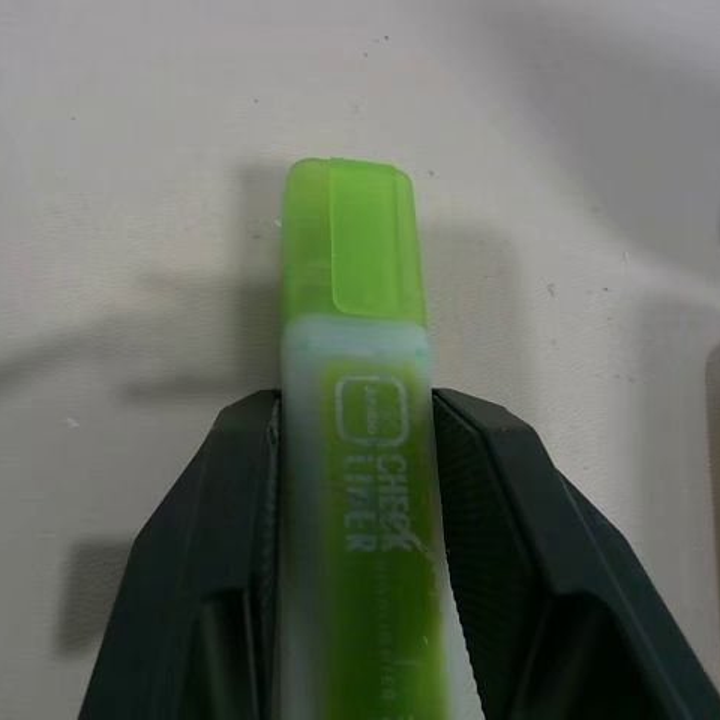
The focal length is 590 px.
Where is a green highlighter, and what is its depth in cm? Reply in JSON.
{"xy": [368, 629], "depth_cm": 8.3}
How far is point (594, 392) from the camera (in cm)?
11.7
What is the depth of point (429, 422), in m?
0.097
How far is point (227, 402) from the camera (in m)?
0.099
